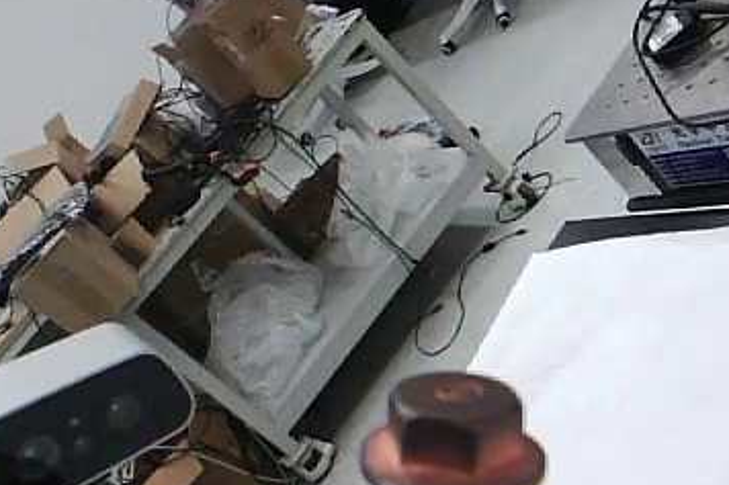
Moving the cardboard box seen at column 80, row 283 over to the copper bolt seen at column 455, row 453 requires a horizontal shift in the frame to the right.
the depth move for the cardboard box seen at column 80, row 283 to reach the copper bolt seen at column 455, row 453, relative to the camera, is closer
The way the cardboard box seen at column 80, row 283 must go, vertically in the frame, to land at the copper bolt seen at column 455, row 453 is down.
